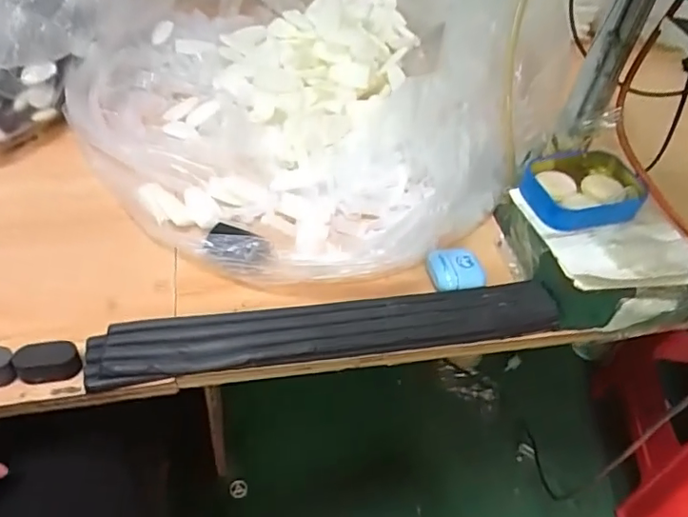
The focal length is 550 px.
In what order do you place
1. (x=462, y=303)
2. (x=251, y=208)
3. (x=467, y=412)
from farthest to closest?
(x=467, y=412)
(x=251, y=208)
(x=462, y=303)

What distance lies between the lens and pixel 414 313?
41.9 centimetres

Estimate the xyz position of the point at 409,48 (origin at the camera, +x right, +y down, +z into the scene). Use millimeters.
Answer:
(87, -280, 729)

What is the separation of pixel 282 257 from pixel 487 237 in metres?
0.214

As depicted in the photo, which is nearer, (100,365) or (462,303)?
(100,365)

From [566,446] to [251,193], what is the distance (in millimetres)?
1011

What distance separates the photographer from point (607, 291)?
1.390 feet

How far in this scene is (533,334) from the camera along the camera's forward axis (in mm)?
438

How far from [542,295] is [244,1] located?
26.47 inches

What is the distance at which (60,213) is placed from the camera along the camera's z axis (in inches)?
19.12

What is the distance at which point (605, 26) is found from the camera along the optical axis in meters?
0.471

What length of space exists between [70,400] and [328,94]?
16.03 inches

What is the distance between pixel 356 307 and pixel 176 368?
13.7 cm

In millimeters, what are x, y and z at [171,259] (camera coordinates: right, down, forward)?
(-141, 1, 450)

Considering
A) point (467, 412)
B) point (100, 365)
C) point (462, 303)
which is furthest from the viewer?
point (467, 412)

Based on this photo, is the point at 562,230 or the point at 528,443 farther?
the point at 528,443

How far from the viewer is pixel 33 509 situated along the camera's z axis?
418 millimetres

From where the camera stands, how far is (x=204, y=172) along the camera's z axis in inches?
20.42

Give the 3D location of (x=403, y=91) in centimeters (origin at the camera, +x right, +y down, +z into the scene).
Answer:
(5.9, -16.3, 53.6)

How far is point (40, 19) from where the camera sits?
1.661 feet

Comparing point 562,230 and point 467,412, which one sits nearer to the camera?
point 562,230

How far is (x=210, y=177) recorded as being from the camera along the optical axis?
0.513 metres

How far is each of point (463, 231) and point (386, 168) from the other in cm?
10.3
